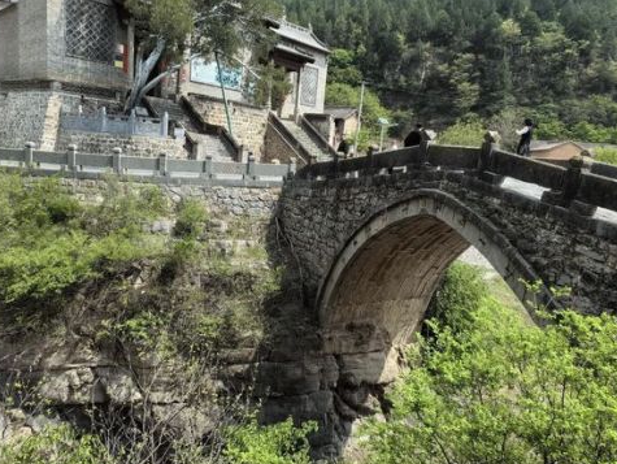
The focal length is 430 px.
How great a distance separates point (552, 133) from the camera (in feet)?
152

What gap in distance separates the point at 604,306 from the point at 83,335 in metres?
11.7

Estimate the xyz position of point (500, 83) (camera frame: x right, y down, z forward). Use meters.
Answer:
(23.52, -18.19, 52.69)

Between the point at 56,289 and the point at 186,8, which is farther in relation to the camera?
the point at 186,8

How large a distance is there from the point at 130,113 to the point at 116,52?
342 centimetres

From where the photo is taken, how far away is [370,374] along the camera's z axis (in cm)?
1539

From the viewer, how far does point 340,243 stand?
1275cm

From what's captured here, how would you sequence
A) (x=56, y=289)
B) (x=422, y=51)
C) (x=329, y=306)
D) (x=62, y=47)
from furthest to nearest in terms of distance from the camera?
(x=422, y=51) > (x=62, y=47) > (x=329, y=306) > (x=56, y=289)

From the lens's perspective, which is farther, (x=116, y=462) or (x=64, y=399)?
(x=64, y=399)

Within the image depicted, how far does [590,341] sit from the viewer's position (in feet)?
15.7

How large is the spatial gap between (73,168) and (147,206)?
7.90 ft

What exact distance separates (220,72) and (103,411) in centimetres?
1420

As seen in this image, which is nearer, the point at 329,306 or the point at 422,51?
the point at 329,306

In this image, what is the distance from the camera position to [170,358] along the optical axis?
12.0 meters

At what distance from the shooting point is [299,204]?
48.5ft

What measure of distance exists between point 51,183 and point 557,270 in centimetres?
1270

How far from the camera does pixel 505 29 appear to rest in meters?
55.3

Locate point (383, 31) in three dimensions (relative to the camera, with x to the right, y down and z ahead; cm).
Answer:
(1081, -2882, 6123)

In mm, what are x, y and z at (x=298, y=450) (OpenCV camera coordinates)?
(-316, 6438, 13163)

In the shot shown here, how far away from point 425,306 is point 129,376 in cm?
1005

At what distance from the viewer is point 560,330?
5.38 metres

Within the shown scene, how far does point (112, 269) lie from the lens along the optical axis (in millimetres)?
11957

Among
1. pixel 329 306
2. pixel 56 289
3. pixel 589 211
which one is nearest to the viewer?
pixel 589 211
